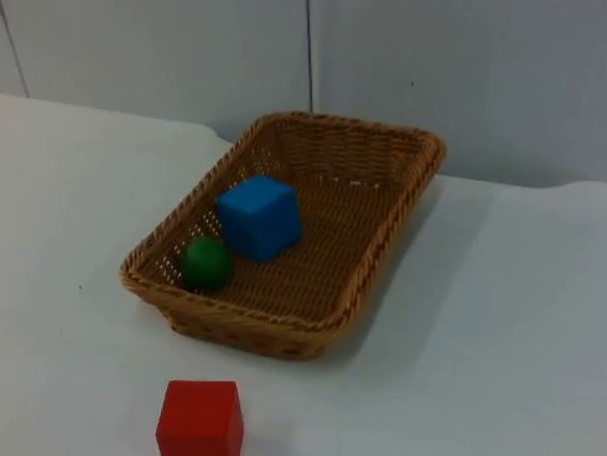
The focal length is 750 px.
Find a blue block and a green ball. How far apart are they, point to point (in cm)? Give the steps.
Blue block: pixel (257, 211), depth ≈ 62.6 cm
Green ball: pixel (207, 265), depth ≈ 61.1 cm
Offset across the image ≈ 6.1 cm
Depth offset = 62.6 - 61.1 = 1.5 cm
Straight-line distance = √(offset across the image² + depth offset²) = √(6.1² + 1.5²) = 6.3 cm
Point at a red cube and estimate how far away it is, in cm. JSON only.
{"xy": [201, 428], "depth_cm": 47.7}
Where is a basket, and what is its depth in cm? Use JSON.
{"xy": [358, 174], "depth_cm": 74.0}
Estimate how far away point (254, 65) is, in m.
0.81
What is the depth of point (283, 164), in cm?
76.6
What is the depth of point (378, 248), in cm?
58.4
